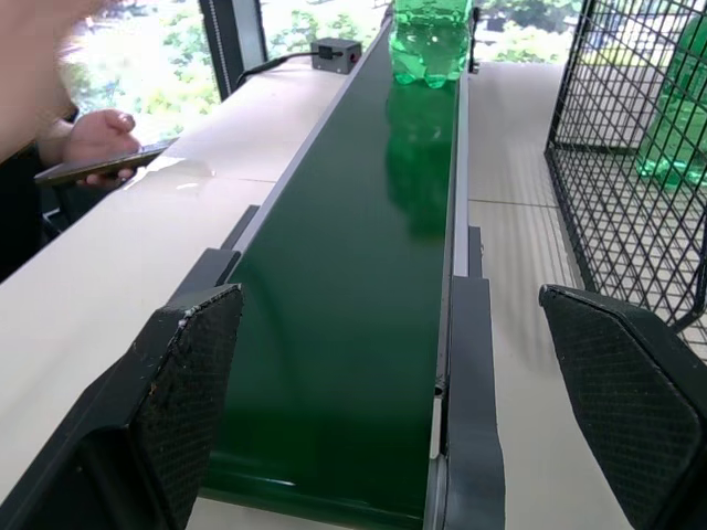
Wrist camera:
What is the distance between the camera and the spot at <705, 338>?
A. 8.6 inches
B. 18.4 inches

A

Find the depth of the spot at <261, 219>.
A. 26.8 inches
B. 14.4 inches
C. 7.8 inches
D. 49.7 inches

C

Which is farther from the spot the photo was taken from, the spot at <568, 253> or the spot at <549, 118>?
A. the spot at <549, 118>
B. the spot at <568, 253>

A

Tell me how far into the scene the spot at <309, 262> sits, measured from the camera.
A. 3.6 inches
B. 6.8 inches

B

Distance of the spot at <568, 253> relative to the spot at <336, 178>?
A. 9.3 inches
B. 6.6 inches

B

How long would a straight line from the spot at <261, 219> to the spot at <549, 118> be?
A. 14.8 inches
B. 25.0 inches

A

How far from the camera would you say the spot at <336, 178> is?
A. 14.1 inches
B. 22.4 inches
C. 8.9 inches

C

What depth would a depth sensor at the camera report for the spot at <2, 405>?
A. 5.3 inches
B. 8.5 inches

B

